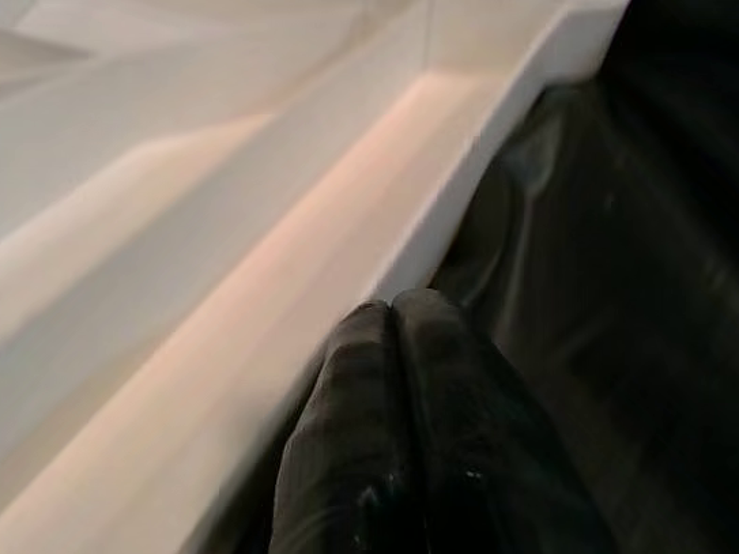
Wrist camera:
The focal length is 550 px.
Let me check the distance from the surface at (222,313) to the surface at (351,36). about 137 mm
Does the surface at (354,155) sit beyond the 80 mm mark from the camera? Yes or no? yes
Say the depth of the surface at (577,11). about 214 mm
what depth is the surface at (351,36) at about 211 mm
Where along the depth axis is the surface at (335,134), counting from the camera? about 178 mm
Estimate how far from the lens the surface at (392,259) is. about 121 mm
